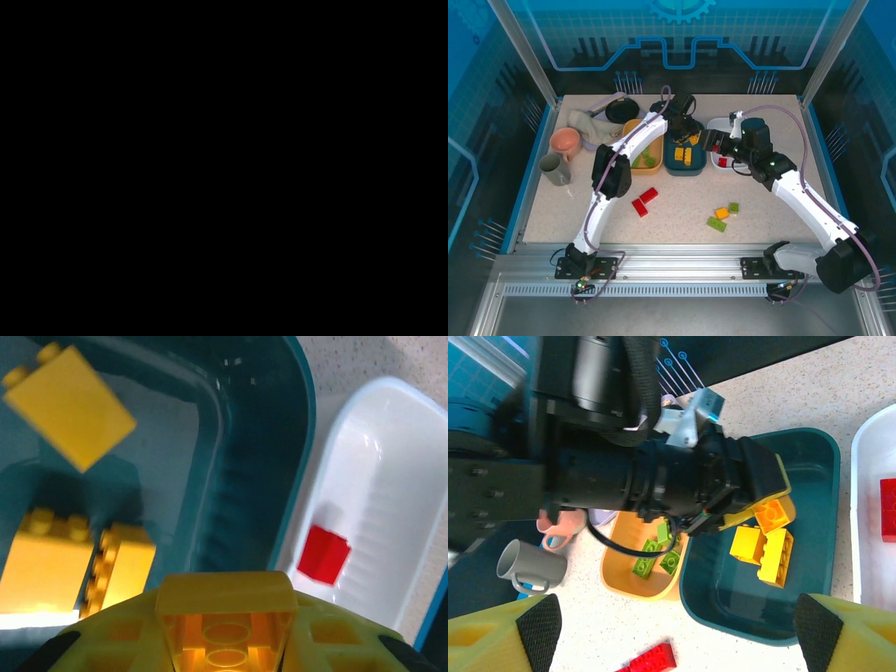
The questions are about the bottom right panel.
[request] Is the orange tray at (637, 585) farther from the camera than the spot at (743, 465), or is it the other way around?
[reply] the orange tray at (637, 585)
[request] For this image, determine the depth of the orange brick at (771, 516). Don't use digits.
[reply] twenty-seven centimetres
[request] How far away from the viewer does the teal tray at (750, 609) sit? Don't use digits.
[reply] thirty-three centimetres
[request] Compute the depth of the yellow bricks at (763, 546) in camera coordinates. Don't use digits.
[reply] thirty-three centimetres
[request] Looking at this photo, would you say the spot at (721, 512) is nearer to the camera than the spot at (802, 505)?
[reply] yes
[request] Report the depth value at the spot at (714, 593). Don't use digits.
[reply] thirty-six centimetres
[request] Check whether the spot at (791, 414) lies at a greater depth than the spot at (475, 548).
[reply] yes
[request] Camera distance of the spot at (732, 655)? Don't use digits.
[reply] thirty-three centimetres
